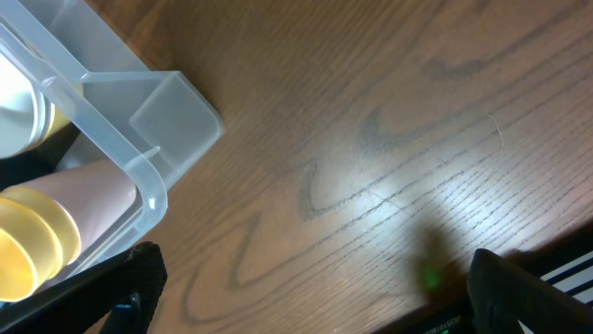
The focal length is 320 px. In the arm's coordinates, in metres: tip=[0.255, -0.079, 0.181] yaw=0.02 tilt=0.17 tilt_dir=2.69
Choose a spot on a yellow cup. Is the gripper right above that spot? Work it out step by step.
Yellow cup: pixel (40, 240)
Spot straight below the gripper: (346, 119)
Error right in the picture ≈ -0.196 m
Error up in the picture ≈ -0.062 m
Picture right, in the arm's axes = (cos(yaw), sin(yaw)) = (cos(0.02), sin(0.02)) = (1.000, 0.020)
Picture up, in the arm's axes = (-sin(yaw), cos(yaw)) = (-0.020, 1.000)
Move = error right × picture right + error up × picture up = -0.196 × (1.000, 0.020) + (-0.062) × (-0.020, 1.000) = (-0.195, -0.066) m
New position = tip + move = (0.255, -0.079) + (-0.195, -0.066) = (0.060, -0.145) m
Length of the move = √((-0.195)² + (-0.066)²) = 0.206 m
Lined up (within 0.02 m)? 0.206 ≥ 0.02, so no
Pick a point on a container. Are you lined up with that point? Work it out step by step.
Container: pixel (148, 121)
Spot straight below the gripper: (346, 119)
Error right in the picture ≈ -0.189 m
Error up in the picture ≈ -0.009 m
Picture right, in the arm's axes = (cos(yaw), sin(yaw)) = (cos(0.02), sin(0.02)) = (1.000, 0.020)
Picture up, in the arm's axes = (-sin(yaw), cos(yaw)) = (-0.020, 1.000)
Move = error right × picture right + error up × picture up = -0.189 × (1.000, 0.020) + (-0.009) × (-0.020, 1.000) = (-0.189, -0.013) m
New position = tip + move = (0.255, -0.079) + (-0.189, -0.013) = (0.066, -0.092) m
Length of the move = √((-0.189)² + (-0.013)²) = 0.189 m
Lined up (within 0.02 m)? 0.189 ≥ 0.02, so no
